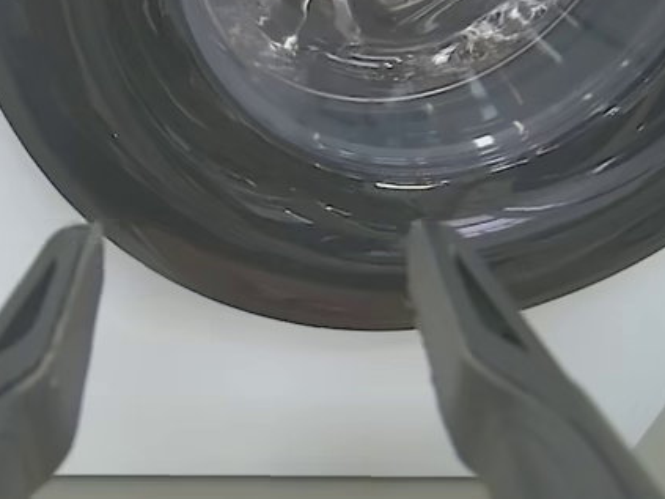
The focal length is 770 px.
What's farther from the viewpoint: the spot at (301, 353) or the spot at (315, 277)?
The spot at (301, 353).
Give an estimate of the distance between the spot at (162, 307) and the spot at (406, 46). (in meters)
0.232 m.
how far away is the spot at (301, 353) from the spot at (420, 450)
(in meters)
0.173 m.
I want to know how far the spot at (406, 46) is from the camera. (in meters)
0.461 m.
the depth at the spot at (242, 99)? (in meters)
0.435 m.
